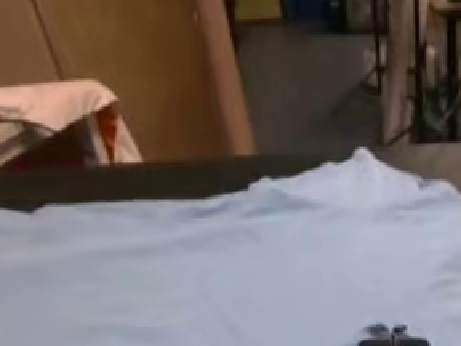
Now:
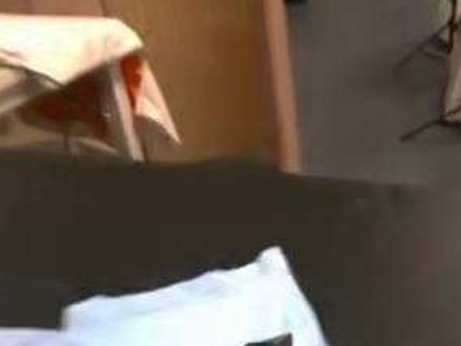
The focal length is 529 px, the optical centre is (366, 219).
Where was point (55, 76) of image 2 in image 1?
[50, 124]
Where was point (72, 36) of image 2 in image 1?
[58, 93]
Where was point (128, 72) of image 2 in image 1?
[104, 125]
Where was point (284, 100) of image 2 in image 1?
[242, 141]
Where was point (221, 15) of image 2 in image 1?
[172, 76]
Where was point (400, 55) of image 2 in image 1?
[335, 103]
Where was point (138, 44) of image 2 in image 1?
[113, 98]
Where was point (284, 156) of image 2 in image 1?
hidden
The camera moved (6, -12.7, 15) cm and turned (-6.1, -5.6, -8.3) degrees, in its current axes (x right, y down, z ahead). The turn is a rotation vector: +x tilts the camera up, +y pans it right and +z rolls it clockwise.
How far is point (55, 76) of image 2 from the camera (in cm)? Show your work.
Same point in image 1: (50, 124)
Lens distortion: small
With the camera's turn undone = (50, 124) rotated by (6.1, 5.6, 8.3) degrees = (129, 31)
Disparity in x = 129 - 55 = 74 px
Pixels from centre = 129 - 366 = -237 px
Depth = (focal length * move right - pixels from centre * move ahead) / disparity = (529 * 6 - (-237) * 15) / 74 = (3174 - (-3555)) / 74 = 6729 / 74 = 90.9 cm
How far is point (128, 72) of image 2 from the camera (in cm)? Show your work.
Same point in image 1: (104, 125)
Lens distortion: small
With the camera's turn undone = (104, 125) rotated by (6.1, 5.6, 8.3) degrees = (179, 38)
Disparity in x = 179 - 128 = 51 px
Pixels from centre = 179 - 366 = -187 px
Depth = (focal length * move right - pixels from centre * move ahead) / disparity = (529 * 6 - (-187) * 15) / 51 = (3174 - (-2805)) / 51 = 5979 / 51 = 117.2 cm
